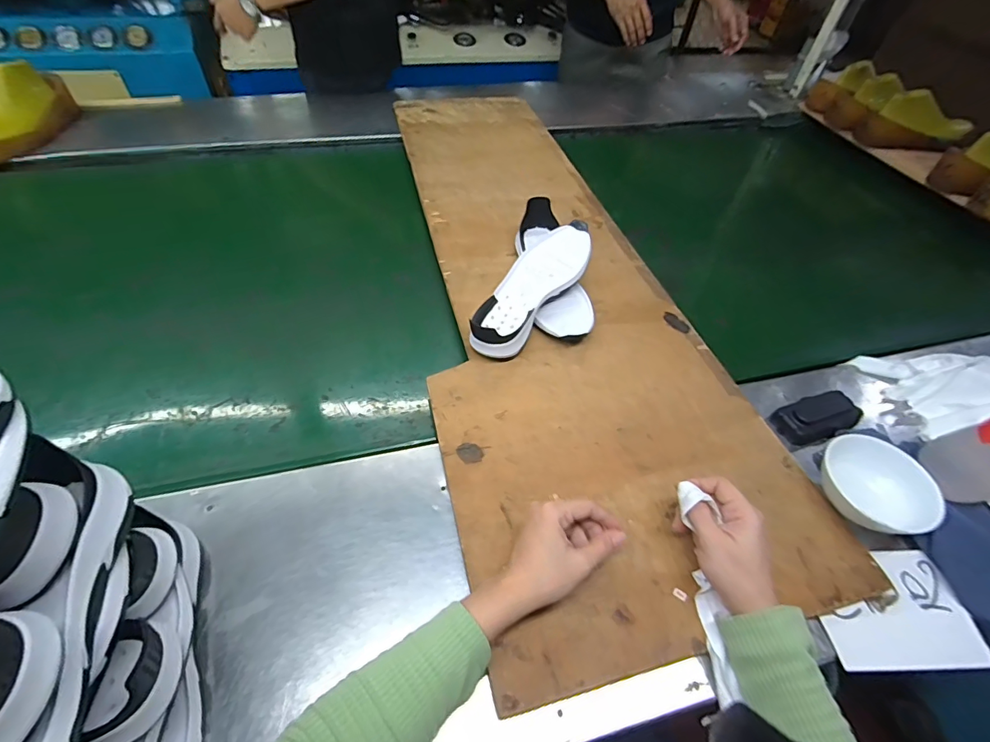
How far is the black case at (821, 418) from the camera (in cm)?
55.9
